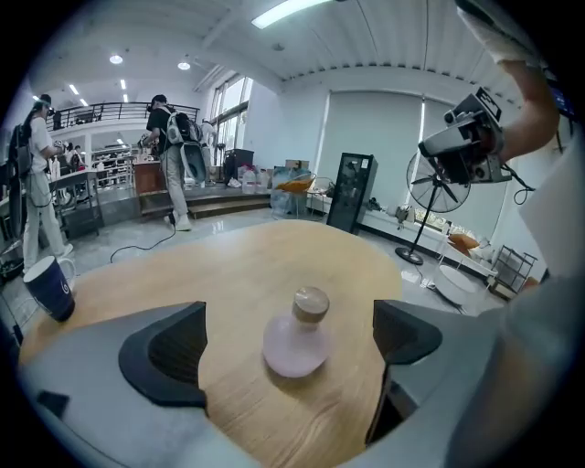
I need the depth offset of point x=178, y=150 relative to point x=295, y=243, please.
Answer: 0.63 metres.
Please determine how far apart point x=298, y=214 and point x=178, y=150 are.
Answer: 2.03 metres.
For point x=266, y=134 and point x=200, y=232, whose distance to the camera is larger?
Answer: Point x=266, y=134.
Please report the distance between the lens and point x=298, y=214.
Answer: 2.53 metres.
